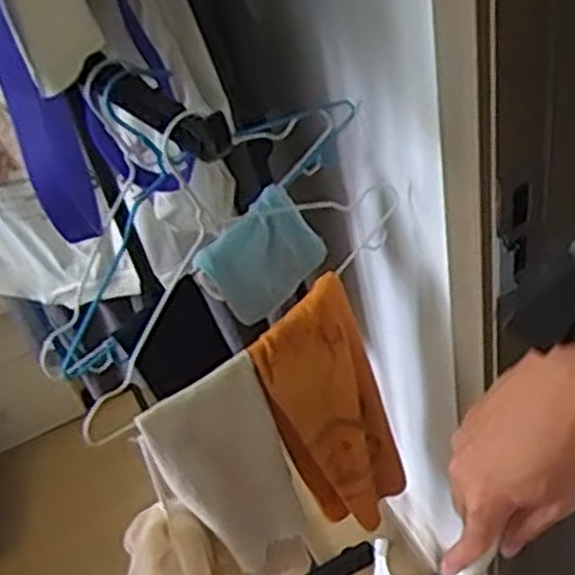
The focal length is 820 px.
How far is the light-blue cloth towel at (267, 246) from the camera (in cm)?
85.4
